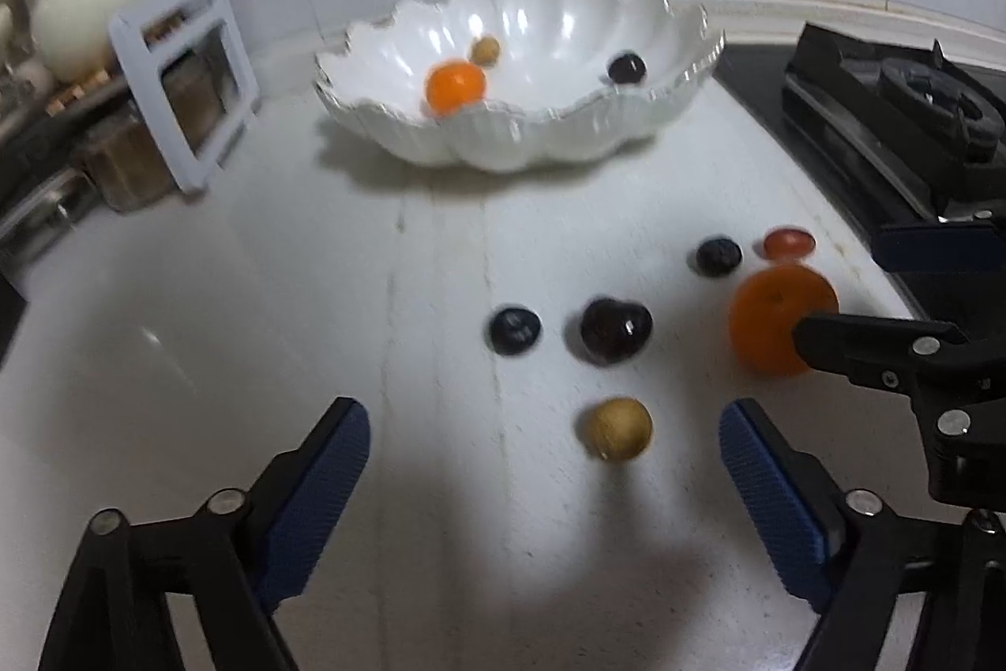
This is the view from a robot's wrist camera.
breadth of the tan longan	0.022 meters
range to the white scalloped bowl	0.248 meters
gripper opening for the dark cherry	0.028 meters
